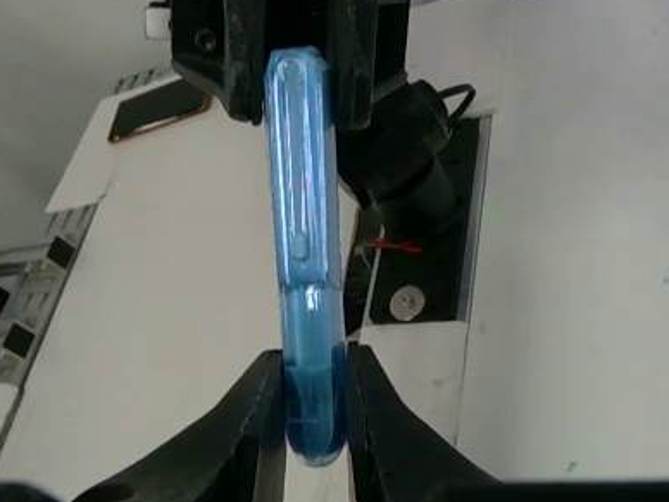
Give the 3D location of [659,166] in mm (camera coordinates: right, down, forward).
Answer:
(232, -60, 483)

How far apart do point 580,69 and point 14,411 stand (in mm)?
641

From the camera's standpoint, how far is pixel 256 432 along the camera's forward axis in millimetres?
95

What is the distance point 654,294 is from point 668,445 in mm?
100

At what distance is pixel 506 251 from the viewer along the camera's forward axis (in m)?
0.507

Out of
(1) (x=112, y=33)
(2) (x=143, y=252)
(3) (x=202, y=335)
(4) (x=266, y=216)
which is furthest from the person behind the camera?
(1) (x=112, y=33)

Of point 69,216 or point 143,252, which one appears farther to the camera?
point 69,216

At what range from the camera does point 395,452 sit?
0.086 metres

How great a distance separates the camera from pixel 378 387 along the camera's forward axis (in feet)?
0.379

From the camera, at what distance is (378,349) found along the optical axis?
0.515 meters

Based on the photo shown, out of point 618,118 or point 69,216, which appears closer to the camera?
point 618,118

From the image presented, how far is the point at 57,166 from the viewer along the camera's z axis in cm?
127.3

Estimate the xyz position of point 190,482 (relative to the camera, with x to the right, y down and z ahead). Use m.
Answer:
(-0.016, 0.026, 0.077)

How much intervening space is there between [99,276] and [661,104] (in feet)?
1.914

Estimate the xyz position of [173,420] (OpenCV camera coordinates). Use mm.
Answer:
(-138, 145, 583)

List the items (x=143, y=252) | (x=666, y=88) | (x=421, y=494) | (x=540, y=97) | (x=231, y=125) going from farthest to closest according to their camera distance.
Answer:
1. (x=231, y=125)
2. (x=143, y=252)
3. (x=540, y=97)
4. (x=666, y=88)
5. (x=421, y=494)

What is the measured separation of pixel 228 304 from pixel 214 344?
4.1 centimetres

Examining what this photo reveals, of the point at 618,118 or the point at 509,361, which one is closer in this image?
the point at 509,361

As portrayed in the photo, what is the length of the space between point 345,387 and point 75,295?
701 millimetres

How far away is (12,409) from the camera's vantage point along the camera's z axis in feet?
2.324

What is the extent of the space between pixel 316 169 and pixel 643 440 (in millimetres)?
335

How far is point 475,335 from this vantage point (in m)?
0.481

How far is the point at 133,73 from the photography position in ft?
3.312
